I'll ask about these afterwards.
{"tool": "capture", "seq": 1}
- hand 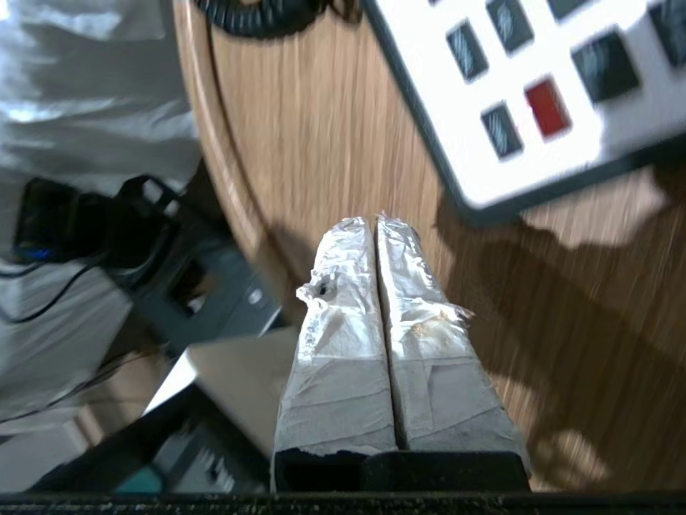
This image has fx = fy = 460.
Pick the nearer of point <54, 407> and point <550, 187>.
Point <550, 187>.
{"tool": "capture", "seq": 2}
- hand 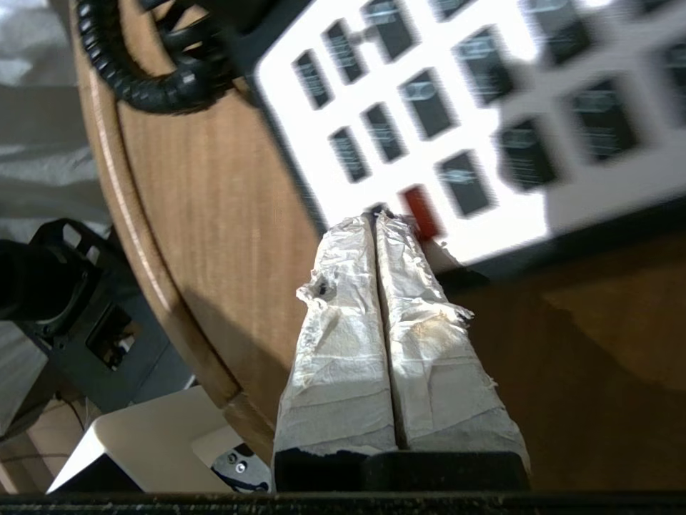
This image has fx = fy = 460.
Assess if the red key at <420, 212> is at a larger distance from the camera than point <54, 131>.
No.
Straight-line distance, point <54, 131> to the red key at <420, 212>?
52.4 cm.
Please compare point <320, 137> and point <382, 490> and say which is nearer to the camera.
Point <382, 490>.
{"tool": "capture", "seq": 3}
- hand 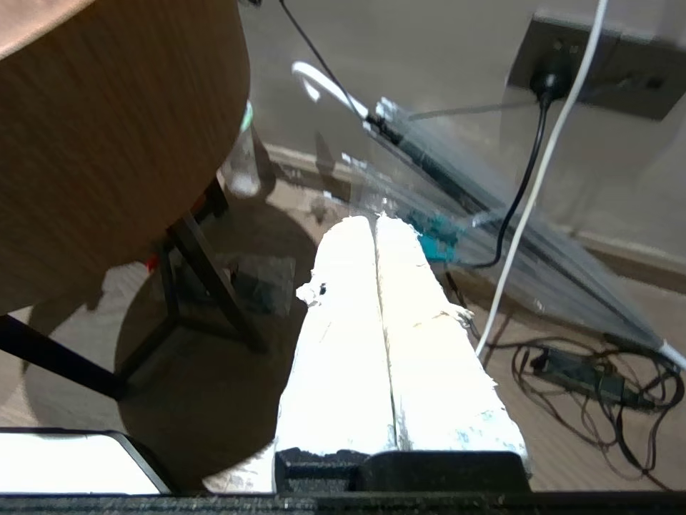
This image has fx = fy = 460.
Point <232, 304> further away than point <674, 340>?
No.
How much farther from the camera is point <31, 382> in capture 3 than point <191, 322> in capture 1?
19.3 cm.
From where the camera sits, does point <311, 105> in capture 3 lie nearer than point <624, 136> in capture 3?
No.
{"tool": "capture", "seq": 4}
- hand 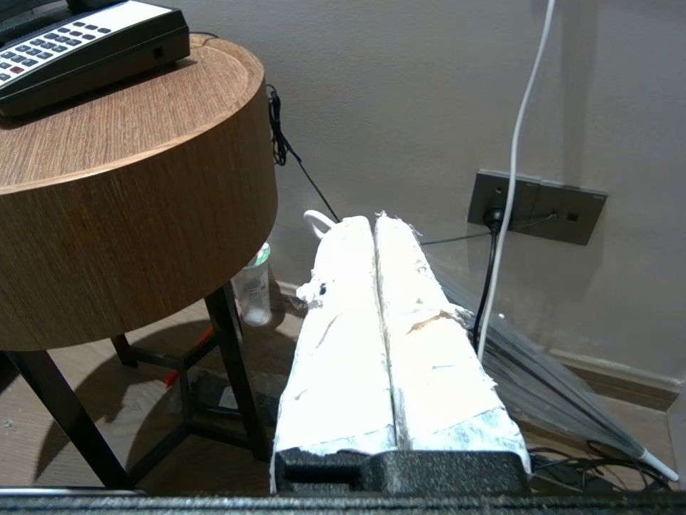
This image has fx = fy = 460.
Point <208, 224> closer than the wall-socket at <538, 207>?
Yes.
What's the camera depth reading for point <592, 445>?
75.7 cm.
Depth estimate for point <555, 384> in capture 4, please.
71.4 cm.
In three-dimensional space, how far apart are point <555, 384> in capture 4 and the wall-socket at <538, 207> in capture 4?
27.6 cm.
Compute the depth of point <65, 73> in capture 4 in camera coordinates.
40.6 cm.
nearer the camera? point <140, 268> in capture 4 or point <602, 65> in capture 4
Point <140, 268> in capture 4.
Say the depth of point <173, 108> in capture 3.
26.4 cm.
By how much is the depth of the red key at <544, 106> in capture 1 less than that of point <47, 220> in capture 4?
19.9 cm.
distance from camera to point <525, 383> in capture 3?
69.8 cm.
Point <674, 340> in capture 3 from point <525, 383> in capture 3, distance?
25.8 cm.
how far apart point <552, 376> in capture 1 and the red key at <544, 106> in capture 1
9.5 cm.
